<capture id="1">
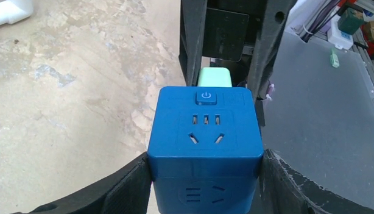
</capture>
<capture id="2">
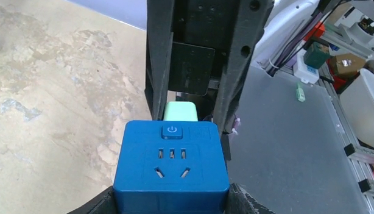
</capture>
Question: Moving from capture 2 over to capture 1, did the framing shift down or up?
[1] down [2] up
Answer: [1]

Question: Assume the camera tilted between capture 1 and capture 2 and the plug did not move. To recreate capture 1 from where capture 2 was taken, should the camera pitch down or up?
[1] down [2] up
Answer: [1]

